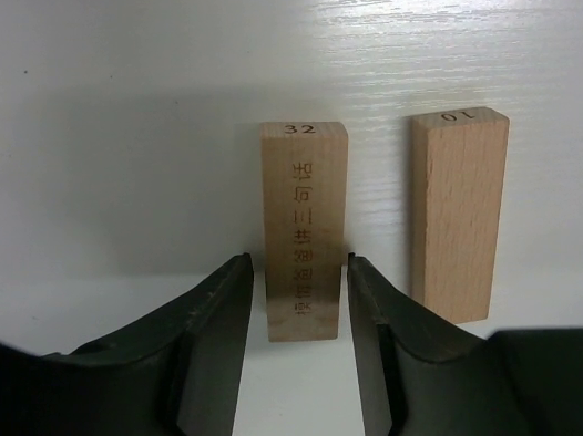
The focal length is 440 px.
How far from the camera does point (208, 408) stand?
9.3cm

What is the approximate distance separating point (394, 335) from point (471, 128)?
0.071 m

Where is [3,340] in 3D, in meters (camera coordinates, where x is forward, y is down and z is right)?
(0.162, 0.044, -0.104)

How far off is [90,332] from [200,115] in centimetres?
9.2

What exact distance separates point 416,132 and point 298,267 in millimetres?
55

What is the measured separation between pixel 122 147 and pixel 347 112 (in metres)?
0.068

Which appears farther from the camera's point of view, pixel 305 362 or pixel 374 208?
pixel 305 362

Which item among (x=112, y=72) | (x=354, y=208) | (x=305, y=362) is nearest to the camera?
(x=112, y=72)

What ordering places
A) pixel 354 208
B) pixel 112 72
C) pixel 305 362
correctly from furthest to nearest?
pixel 305 362 > pixel 354 208 > pixel 112 72

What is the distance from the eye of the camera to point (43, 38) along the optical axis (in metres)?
0.116

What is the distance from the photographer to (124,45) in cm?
11.8

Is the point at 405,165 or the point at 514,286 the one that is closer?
the point at 405,165

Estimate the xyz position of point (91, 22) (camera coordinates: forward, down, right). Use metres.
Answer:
(0.115, -0.051, -0.052)

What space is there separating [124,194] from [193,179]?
2.2 cm

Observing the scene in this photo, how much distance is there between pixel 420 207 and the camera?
0.136m

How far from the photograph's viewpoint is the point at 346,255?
15.1 cm

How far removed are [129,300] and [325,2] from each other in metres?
0.117

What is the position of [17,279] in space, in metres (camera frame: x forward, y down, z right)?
(0.151, 0.021, -0.092)

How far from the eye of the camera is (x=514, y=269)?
0.159 m

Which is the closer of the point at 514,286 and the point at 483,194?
the point at 483,194

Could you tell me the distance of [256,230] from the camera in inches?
5.75

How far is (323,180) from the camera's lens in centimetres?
12.2

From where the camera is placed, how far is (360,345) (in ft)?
0.308
